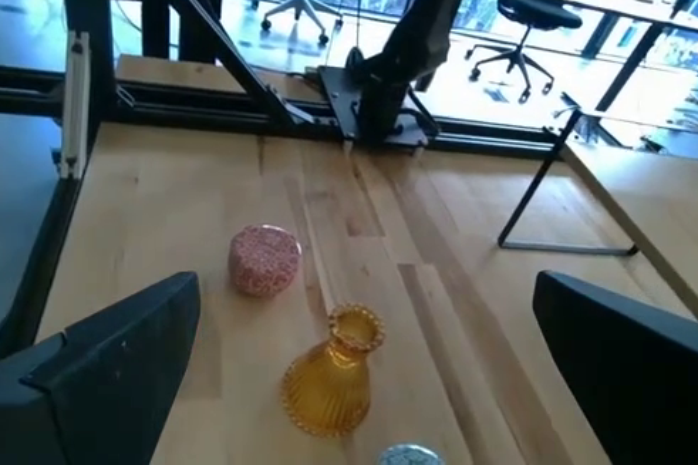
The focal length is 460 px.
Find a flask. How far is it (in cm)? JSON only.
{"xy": [334, 371], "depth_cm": 32.4}
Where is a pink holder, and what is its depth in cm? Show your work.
Pixel: (263, 260)
Edge pixels: (264, 225), (264, 297)
Size in pixels = 297 − 225 = 72 px
Actual size ≈ 6.6 cm
Depth = focal length × actual size / size in pixels = 460 × 6.6 / 72 = 42.2 cm
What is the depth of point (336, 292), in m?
0.44
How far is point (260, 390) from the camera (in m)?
0.35
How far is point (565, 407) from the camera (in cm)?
39.9
